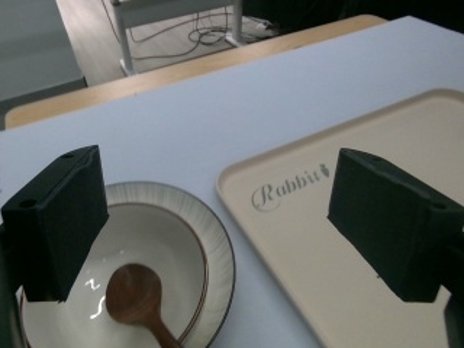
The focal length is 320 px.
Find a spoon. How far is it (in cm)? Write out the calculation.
Pixel: (134, 286)
Opposite edges: (113, 318), (160, 303)
Size in the image = sqrt((160 - 113)^2 + (318 - 303)^2) = 49 px
Real size: about 3.4 cm
Distance from the camera = focal length * real size / size in the image = 320 * 3.4 / 49 = 22.2 cm
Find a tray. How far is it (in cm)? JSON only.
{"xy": [437, 134], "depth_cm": 38.1}
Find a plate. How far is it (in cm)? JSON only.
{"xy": [164, 232], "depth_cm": 23.3}
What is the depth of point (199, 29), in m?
2.474
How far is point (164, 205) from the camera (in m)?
0.304
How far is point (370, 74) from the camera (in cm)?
49.0
